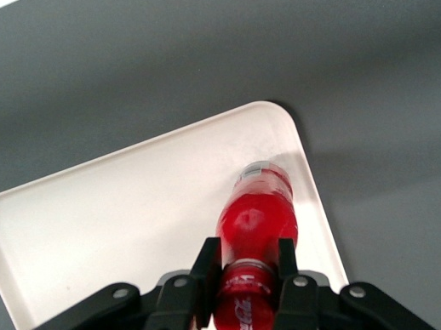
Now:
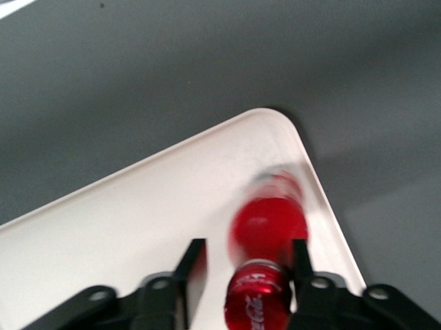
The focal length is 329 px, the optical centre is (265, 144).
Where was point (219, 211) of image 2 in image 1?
[216, 192]
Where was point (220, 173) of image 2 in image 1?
[220, 157]
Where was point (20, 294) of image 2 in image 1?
[30, 250]
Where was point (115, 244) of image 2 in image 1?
[119, 213]
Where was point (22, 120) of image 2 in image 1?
[42, 91]
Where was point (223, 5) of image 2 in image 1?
[237, 0]
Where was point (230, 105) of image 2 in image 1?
[235, 95]
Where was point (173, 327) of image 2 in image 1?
on the gripper
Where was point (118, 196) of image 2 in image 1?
[125, 169]
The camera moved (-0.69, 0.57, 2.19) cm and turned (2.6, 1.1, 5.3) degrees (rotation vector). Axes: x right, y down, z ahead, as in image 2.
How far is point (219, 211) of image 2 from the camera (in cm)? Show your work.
In image 1: (216, 192)
Lens distortion: small
Corrected for the turn = (216, 192) rotated by (-2.6, -1.1, -5.3) degrees = (215, 212)
Shift in x = 215 - 219 = -4 px, too small to triangulate
Estimated depth: about 31.8 cm
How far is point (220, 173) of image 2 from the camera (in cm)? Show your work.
In image 1: (220, 157)
Lens distortion: small
Corrected for the turn = (220, 157) rotated by (-2.6, -1.1, -5.3) degrees = (216, 176)
Shift in x = 216 - 220 = -4 px, too small to triangulate
Estimated depth: about 31.5 cm
